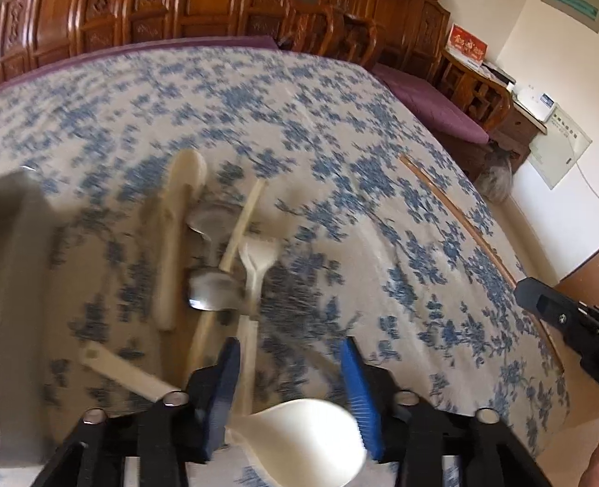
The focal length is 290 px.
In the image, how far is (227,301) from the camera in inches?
6.62

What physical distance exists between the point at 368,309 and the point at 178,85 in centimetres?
39.6

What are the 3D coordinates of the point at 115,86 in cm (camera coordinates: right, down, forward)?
(-28.4, -25.9, 32.9)

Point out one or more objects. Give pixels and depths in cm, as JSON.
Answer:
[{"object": "white ladle", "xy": [306, 445], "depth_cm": 12.5}]

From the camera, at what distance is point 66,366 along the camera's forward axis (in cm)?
12.0

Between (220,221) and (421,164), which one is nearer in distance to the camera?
(220,221)

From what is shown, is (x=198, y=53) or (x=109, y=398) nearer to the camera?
(x=109, y=398)

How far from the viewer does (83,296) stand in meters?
0.151

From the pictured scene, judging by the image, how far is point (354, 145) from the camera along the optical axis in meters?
0.333

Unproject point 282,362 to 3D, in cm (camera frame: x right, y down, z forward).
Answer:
(-1.0, 7.2, 16.3)

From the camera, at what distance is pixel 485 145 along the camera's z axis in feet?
3.092

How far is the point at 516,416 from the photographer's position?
0.168m

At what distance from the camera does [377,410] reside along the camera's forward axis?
2.76 inches

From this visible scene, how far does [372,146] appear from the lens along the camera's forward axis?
346mm

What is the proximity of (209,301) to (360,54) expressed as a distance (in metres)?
0.815

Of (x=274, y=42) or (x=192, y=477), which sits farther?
(x=274, y=42)

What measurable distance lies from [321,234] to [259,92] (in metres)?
0.268

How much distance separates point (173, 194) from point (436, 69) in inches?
60.61
